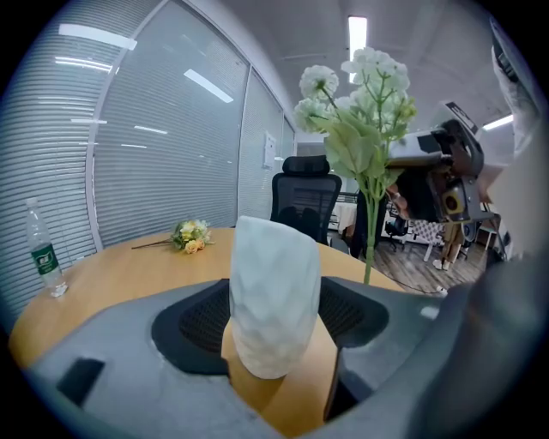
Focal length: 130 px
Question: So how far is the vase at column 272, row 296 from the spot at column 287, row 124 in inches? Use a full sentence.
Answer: The estimated distance from the spot at column 287, row 124 to the vase at column 272, row 296 is 112.6 inches.

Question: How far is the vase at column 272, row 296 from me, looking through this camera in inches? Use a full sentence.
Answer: The depth of the vase at column 272, row 296 is 2.6 inches.

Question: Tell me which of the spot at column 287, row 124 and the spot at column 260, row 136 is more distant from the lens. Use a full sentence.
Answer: Comparing the spot at column 260, row 136 and the spot at column 287, row 124, the more distant object is the spot at column 287, row 124.

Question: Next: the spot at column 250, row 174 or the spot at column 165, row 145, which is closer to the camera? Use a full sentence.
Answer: Of the spot at column 250, row 174 and the spot at column 165, row 145, the lower depth value goes to the spot at column 165, row 145.

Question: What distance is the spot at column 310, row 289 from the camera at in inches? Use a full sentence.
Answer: From the viewpoint of this photo, the spot at column 310, row 289 is 2.8 inches away.

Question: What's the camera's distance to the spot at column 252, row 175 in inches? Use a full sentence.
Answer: From where the picture was taken, the spot at column 252, row 175 is about 55.4 inches away.

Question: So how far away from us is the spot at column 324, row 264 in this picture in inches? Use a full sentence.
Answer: The scene depth at the spot at column 324, row 264 is 14.7 inches.

